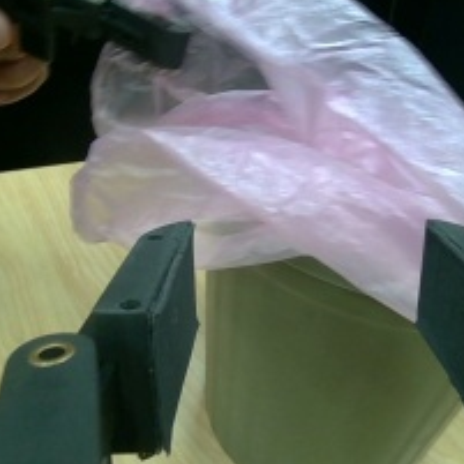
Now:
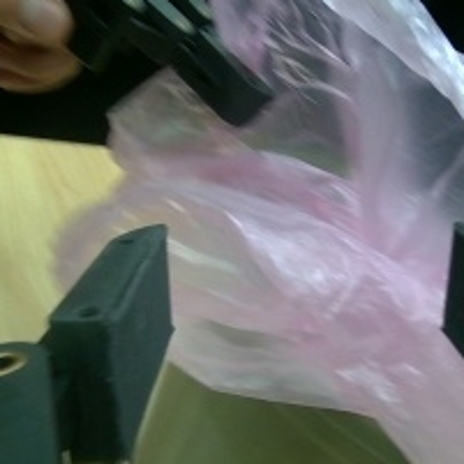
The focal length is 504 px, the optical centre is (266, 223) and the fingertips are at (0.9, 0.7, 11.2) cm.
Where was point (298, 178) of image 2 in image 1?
[245, 103]
